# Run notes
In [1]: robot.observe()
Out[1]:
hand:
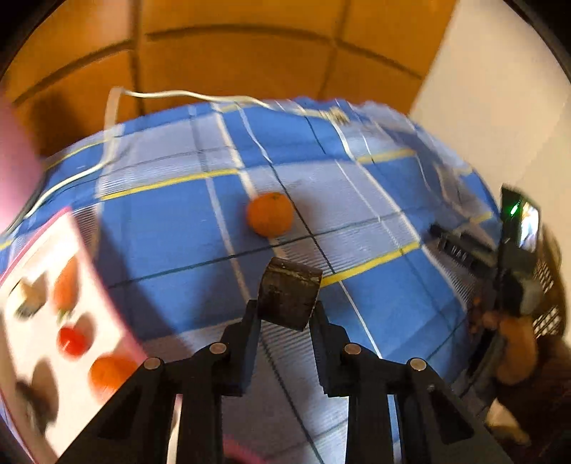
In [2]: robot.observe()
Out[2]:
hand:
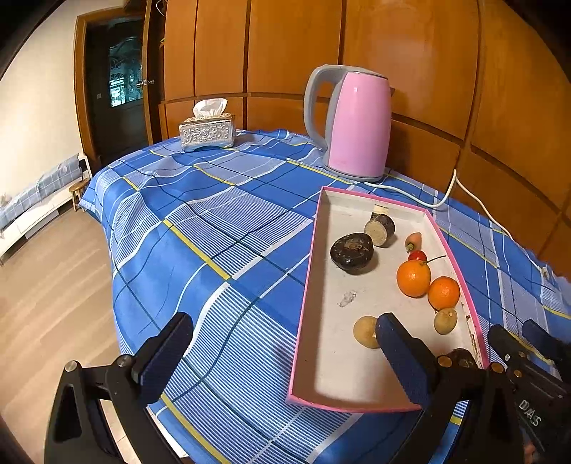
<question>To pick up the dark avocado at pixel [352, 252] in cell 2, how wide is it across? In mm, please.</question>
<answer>Close to 48 mm.</answer>
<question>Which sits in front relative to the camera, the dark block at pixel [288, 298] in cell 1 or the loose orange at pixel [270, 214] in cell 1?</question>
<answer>The dark block is nearer the lens.</answer>
